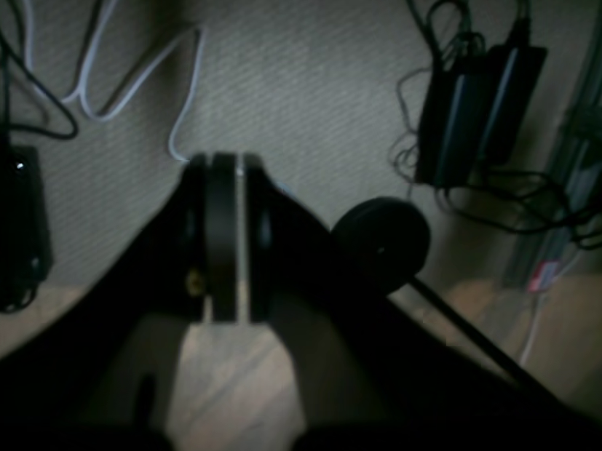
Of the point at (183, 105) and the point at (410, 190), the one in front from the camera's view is the point at (183, 105).
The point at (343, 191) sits 513 mm from the camera.
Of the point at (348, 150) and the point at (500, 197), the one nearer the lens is the point at (348, 150).
